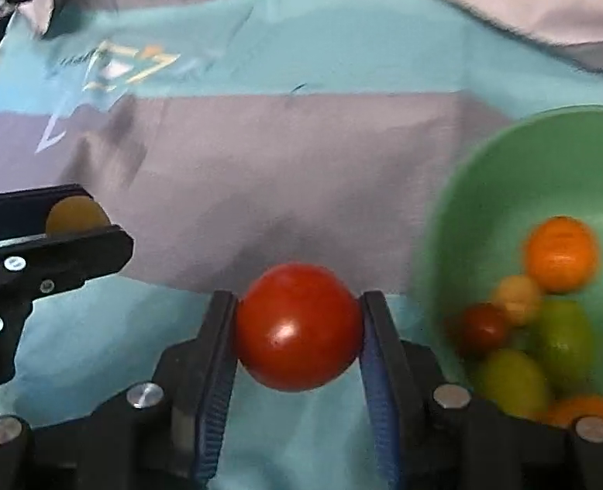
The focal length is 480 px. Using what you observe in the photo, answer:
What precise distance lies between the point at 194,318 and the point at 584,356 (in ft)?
0.693

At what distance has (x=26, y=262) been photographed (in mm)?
123

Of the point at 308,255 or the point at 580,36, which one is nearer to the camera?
the point at 308,255

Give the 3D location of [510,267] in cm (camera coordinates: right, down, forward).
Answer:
(11.4, 1.5, 24.5)

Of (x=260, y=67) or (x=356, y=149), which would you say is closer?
(x=356, y=149)

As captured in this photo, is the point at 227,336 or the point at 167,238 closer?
the point at 227,336

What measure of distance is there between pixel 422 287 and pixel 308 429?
0.086 meters

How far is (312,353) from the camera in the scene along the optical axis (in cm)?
10.4

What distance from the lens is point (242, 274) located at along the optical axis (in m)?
0.288

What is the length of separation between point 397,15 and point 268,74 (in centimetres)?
15.5

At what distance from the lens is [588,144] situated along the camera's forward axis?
0.222 m

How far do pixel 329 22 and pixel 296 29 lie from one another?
0.120 ft

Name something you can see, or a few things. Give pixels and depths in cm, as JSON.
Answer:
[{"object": "red tomato", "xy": [298, 328], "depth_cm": 10.4}]

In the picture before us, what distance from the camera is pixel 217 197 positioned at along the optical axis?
0.332m

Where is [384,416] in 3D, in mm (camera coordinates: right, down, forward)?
(15, 32, 82)

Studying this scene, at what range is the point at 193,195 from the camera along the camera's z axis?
1.111 feet

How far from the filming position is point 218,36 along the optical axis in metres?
0.489

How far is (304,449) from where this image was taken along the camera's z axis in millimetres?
200
